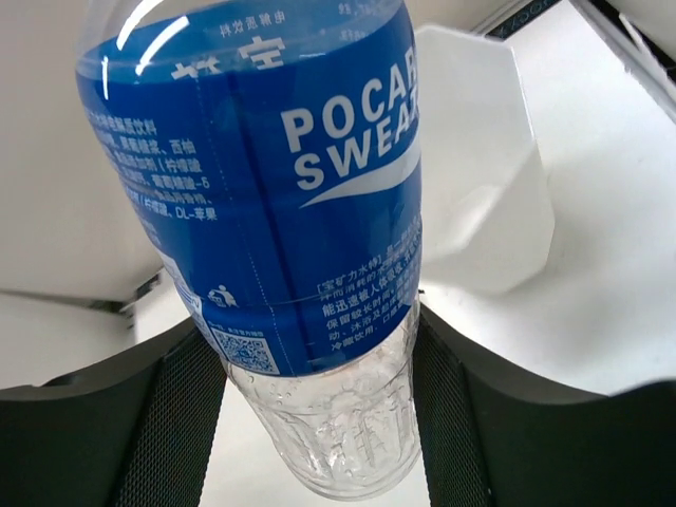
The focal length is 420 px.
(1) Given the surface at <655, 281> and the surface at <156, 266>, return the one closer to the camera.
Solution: The surface at <655, 281>
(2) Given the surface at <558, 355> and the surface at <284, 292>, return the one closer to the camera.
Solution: The surface at <284, 292>
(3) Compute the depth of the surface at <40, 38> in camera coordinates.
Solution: 51.8 cm
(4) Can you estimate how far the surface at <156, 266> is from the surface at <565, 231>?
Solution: 90.9 cm
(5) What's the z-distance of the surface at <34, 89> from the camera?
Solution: 56.9 cm
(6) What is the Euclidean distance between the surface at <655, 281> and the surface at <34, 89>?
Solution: 82.8 cm
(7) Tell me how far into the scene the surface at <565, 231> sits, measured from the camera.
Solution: 52.2 cm
